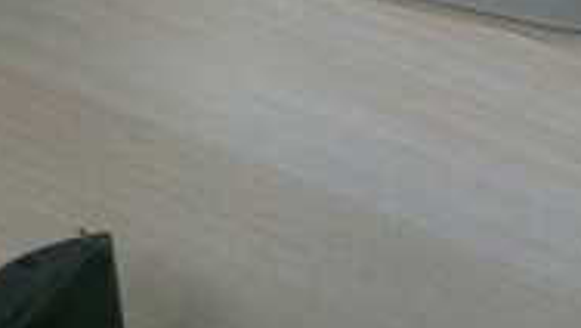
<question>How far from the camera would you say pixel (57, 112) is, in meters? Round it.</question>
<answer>0.13 m.</answer>
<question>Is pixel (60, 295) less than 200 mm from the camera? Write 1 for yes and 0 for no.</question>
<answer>1</answer>
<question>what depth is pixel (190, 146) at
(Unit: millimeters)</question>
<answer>119 mm.</answer>
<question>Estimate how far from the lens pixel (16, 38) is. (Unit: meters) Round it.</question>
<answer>0.14 m.</answer>
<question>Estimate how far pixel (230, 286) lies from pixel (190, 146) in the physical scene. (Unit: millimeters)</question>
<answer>27 mm.</answer>
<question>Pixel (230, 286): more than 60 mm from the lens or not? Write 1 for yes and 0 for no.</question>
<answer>1</answer>
